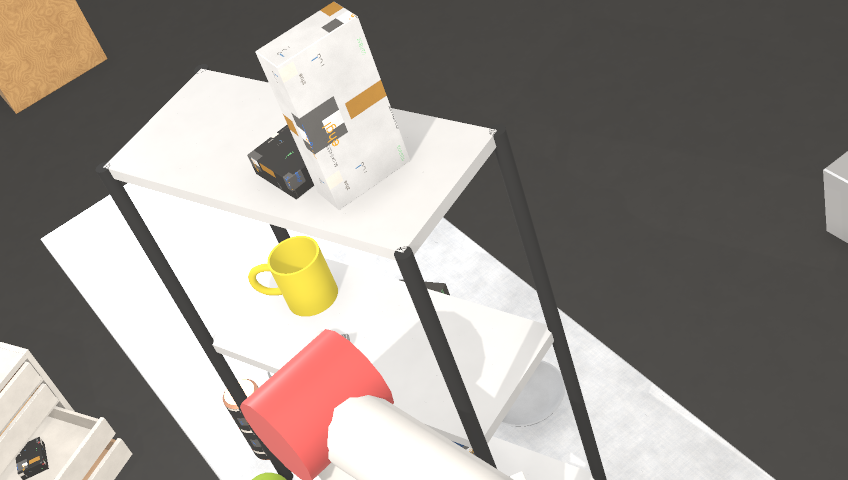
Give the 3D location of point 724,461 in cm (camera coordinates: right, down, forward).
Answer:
(39.4, 29.0, 162.7)

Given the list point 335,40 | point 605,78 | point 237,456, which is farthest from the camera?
point 605,78

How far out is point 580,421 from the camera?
1551 millimetres

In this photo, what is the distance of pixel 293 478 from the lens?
1777mm

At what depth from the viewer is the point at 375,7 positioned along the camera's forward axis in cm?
436.3

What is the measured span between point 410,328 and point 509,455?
310 millimetres

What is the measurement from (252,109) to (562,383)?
0.648 meters

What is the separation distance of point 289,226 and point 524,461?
621 millimetres

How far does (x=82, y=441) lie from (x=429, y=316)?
194.4 centimetres

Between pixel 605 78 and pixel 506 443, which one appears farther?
pixel 605 78

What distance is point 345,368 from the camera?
1211 millimetres

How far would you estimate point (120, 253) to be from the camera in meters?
2.266

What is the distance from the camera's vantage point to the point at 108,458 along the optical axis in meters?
2.977

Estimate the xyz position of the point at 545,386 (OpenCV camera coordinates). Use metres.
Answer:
(0.175, 0.211, 1.786)

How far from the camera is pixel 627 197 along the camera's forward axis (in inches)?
132.48

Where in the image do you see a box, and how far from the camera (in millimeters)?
(334, 104), 1148 millimeters

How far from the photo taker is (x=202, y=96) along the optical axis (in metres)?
1.416

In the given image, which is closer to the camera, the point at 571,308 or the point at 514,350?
the point at 514,350
